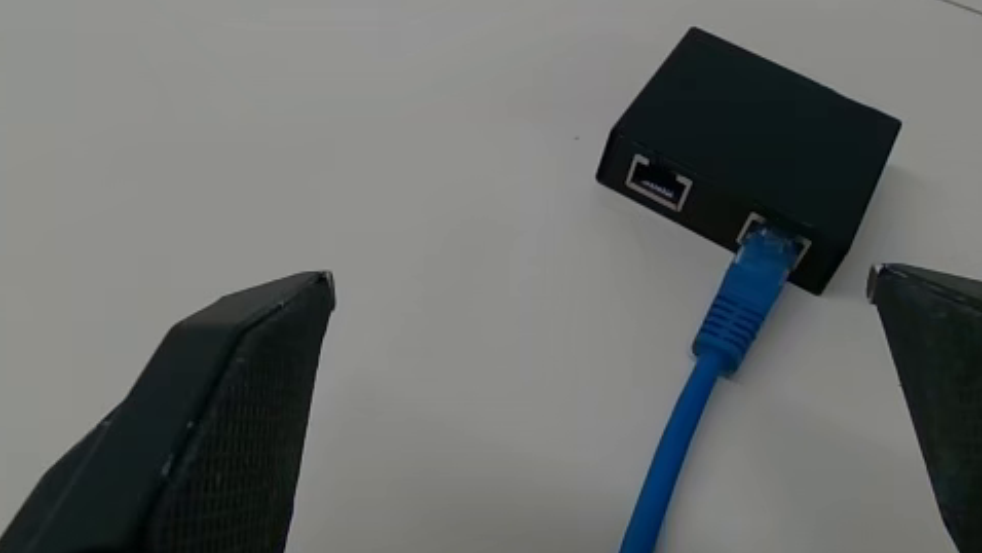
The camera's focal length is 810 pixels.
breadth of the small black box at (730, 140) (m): 0.06
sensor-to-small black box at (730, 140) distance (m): 0.18
